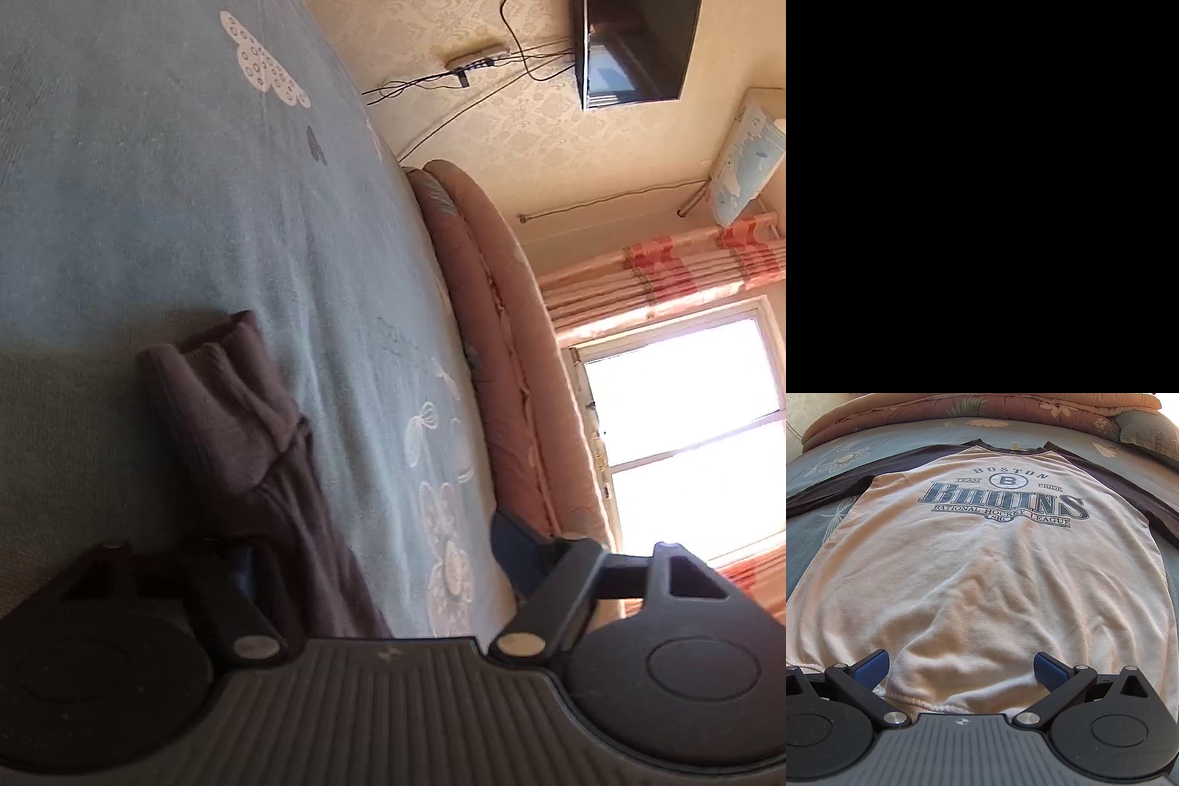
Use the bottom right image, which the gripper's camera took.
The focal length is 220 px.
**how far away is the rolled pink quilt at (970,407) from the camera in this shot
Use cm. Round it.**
~68 cm.

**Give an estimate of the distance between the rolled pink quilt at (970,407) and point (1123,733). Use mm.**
~1000 mm.

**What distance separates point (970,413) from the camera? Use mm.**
~701 mm.

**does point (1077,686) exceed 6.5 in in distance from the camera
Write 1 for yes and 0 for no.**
0

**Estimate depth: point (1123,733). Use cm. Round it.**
~4 cm.

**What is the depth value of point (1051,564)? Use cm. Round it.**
~21 cm.

